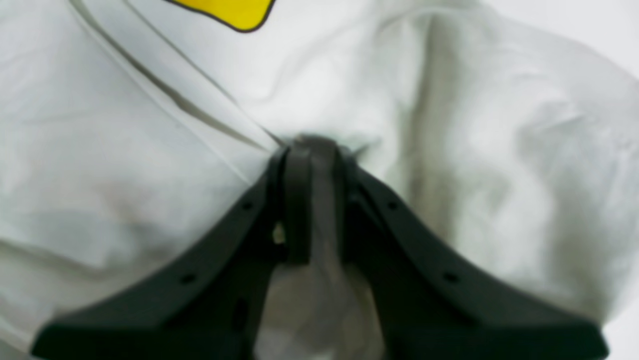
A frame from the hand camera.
- The surface at (x=442, y=173) — depth? Give it in mm.
- 117 millimetres.
- The surface at (x=59, y=177) — depth? Give it in mm.
- 119 millimetres.
- The surface at (x=30, y=226) — depth? Give it in mm.
- 117 millimetres.
- The surface at (x=481, y=87) — depth? Give it in mm.
- 117 millimetres.
